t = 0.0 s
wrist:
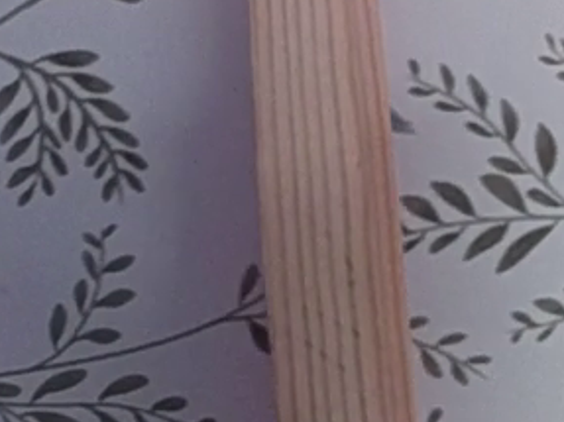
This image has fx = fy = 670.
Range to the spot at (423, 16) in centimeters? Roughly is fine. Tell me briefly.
Estimated at 11 cm.

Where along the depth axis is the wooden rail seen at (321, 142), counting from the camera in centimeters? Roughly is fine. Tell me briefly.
It's 10 cm away.

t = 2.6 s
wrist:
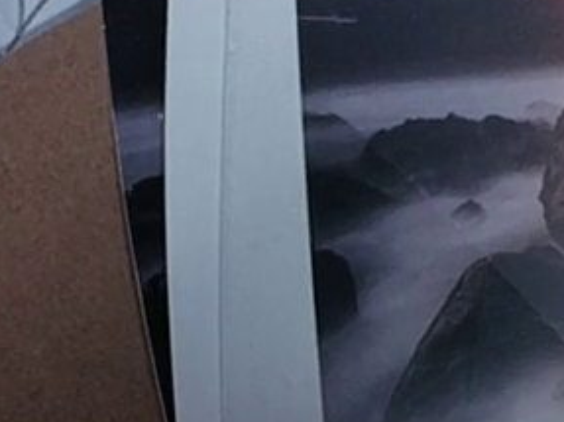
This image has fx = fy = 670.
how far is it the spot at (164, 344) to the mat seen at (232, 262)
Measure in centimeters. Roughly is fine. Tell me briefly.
Roughly 2 cm in a straight line.

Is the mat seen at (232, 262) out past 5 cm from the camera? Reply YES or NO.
YES

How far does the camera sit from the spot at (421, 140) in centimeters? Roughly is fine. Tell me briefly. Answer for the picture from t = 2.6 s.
13 cm from the camera.

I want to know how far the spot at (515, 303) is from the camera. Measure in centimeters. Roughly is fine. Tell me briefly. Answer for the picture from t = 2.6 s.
13 cm or so.

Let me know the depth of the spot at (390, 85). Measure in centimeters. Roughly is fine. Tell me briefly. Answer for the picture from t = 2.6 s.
13 cm or so.

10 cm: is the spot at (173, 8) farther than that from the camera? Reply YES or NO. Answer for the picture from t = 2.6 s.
YES

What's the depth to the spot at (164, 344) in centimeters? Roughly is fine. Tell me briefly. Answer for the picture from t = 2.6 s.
Maybe 11 cm.

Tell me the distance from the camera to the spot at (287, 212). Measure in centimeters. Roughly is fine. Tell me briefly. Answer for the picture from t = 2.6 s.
That's 12 cm.

